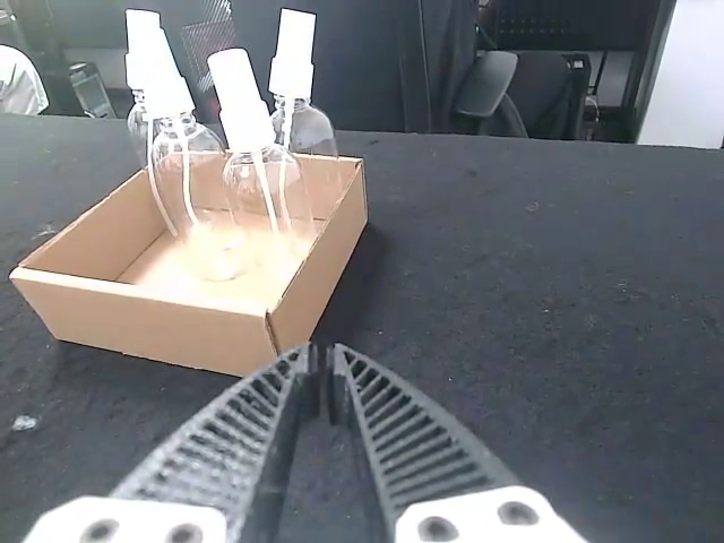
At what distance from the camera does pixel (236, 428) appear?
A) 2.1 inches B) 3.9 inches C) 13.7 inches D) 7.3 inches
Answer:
B
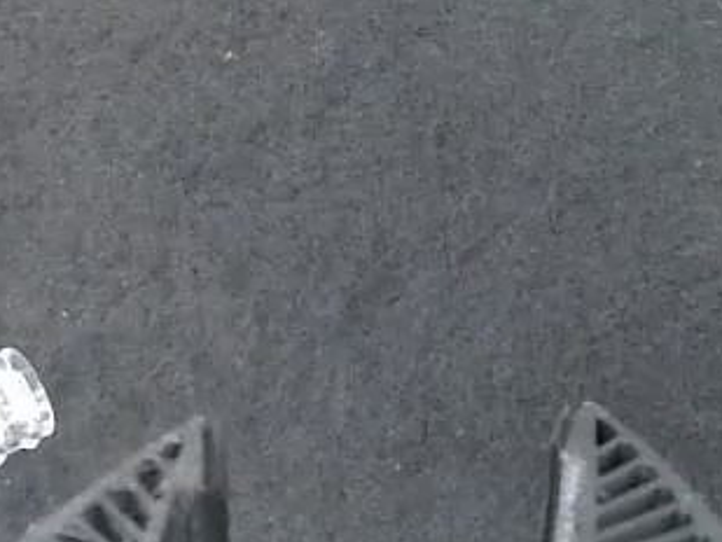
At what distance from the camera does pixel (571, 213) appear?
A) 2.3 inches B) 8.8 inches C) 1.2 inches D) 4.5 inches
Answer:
B
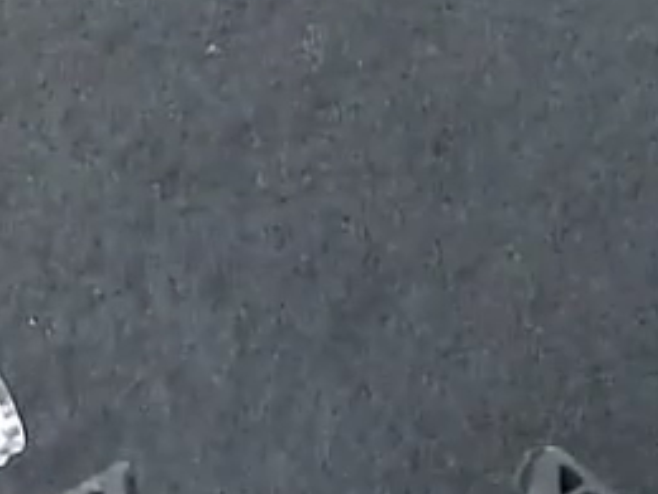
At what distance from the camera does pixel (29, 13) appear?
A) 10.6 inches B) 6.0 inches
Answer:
A
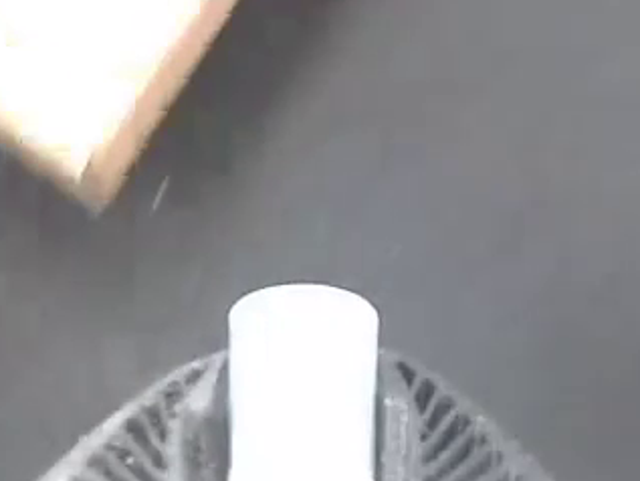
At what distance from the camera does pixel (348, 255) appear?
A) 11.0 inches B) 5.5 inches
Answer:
A
